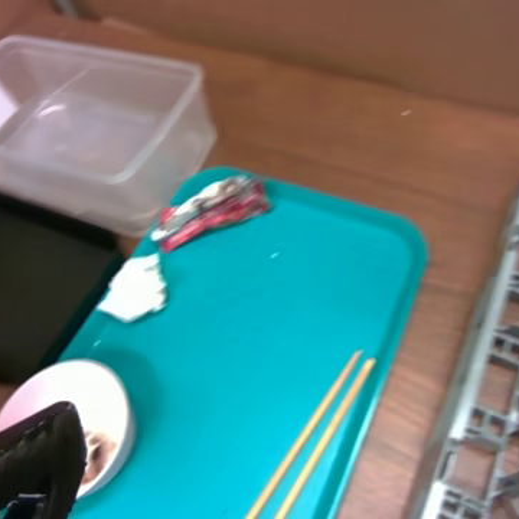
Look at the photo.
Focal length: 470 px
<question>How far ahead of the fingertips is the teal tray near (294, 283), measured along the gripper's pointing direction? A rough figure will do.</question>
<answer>Estimated 37 cm.</answer>
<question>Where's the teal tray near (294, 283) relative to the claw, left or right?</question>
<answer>Left.</answer>
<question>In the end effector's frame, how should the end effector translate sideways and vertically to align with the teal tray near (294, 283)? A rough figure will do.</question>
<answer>You'd move 1 cm left and 16 cm down.</answer>
